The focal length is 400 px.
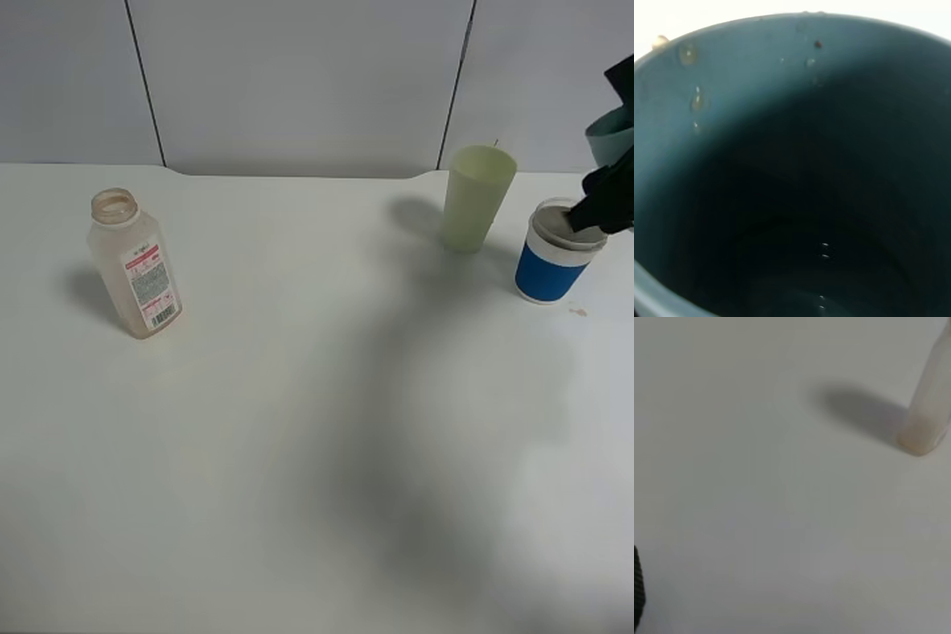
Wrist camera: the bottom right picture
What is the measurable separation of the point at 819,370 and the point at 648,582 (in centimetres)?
30.6

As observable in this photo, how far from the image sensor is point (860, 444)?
402mm

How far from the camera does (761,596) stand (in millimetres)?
297

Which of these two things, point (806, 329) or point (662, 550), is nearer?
point (662, 550)

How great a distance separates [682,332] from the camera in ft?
1.71

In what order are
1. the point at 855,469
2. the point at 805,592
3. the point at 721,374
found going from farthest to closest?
the point at 721,374
the point at 855,469
the point at 805,592

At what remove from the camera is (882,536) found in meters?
0.34

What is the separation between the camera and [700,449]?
388 mm

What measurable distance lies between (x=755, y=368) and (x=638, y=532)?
0.800 ft

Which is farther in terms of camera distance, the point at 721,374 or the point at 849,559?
the point at 721,374

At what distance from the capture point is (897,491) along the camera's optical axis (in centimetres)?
36.6

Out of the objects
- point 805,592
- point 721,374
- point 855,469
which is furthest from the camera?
point 721,374

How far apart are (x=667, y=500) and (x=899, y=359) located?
327mm

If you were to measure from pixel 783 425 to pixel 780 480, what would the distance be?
7.3 centimetres

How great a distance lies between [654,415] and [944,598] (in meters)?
0.32

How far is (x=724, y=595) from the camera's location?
0.30m

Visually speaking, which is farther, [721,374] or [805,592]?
[721,374]

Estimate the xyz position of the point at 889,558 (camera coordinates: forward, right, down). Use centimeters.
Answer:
(32.2, 7.6, 6.5)

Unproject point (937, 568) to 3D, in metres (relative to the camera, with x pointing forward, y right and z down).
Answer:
(0.319, 0.112, 0.072)

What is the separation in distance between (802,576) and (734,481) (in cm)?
11.0

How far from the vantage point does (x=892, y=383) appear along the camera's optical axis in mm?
468

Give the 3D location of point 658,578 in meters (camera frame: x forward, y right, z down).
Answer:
(0.302, -0.101, 0.078)

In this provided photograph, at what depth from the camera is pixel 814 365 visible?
48.4 centimetres
